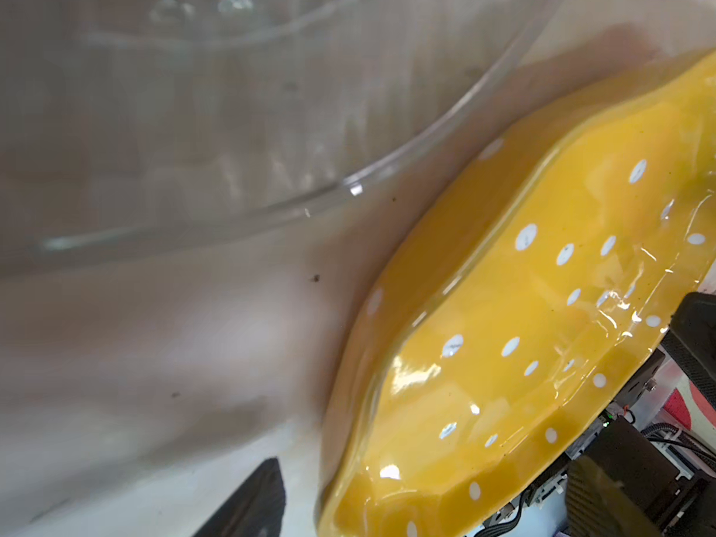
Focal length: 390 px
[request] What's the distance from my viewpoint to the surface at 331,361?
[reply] 107 millimetres
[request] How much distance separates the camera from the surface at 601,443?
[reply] 261 millimetres
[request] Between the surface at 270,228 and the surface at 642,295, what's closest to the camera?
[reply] The surface at 270,228
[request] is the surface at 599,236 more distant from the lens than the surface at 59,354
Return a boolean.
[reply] True
